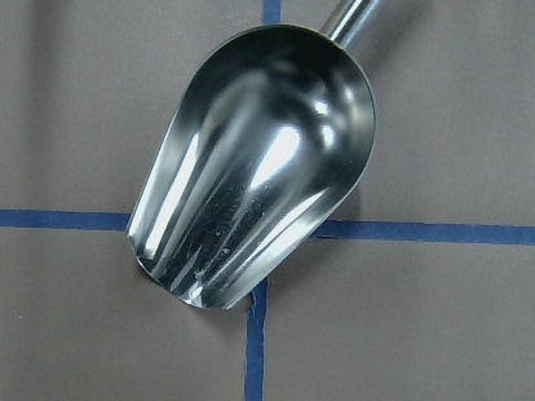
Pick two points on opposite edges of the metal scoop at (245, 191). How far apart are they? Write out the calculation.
True size ≈ 15.8 cm
Edges: (192, 306), (324, 23)
Size in pixels = √((324 − 192)² + (306 − 23)²) = 312 px
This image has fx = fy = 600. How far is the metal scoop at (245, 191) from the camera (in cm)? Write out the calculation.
Depth = focal length × true size / size in pixels = 600 × 15.8 / 312 = 30.4 cm
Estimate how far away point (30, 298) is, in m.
0.341
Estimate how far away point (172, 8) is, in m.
0.342
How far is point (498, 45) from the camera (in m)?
0.326
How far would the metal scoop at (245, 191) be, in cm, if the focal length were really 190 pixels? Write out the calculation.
Depth = focal length × true size / size in pixels = 190 × 15.8 / 312 = 9.6 cm
